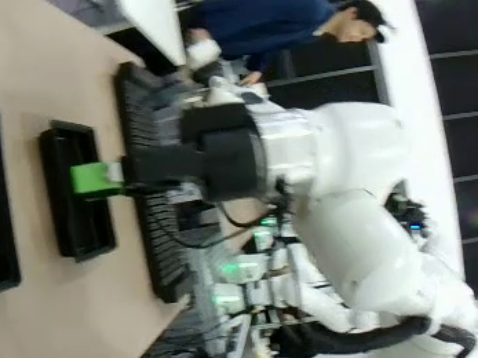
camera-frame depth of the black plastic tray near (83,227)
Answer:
0.701 metres
